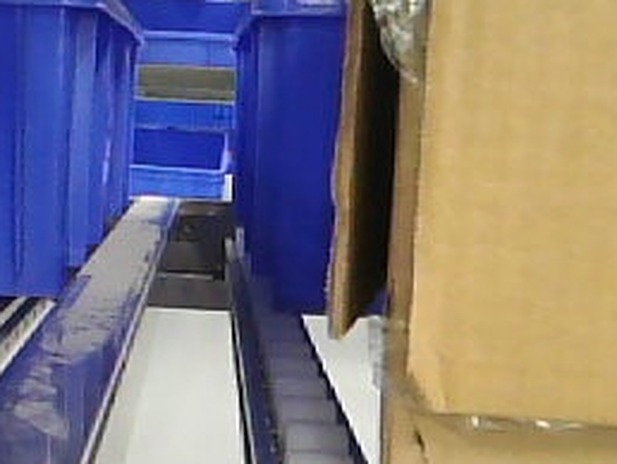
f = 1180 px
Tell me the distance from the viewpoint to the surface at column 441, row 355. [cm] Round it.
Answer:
Approximately 31cm.
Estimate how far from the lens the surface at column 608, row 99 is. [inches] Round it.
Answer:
Approximately 12in.
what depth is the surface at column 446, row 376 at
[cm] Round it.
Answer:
Approximately 31cm.
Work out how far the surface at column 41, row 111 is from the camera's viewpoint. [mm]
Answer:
Approximately 617mm.
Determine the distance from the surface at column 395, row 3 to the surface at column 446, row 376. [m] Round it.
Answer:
Approximately 0.10m.
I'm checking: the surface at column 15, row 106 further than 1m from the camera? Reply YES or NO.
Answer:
NO.
